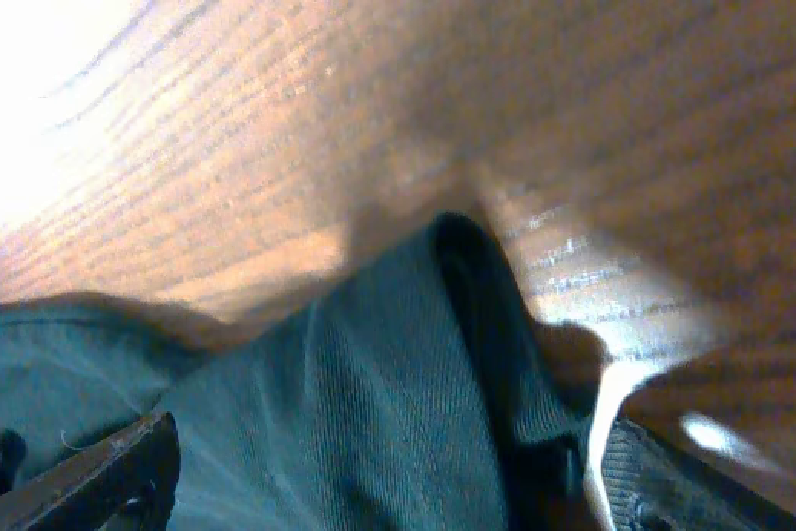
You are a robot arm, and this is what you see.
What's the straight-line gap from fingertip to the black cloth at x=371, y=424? 0.9 centimeters.
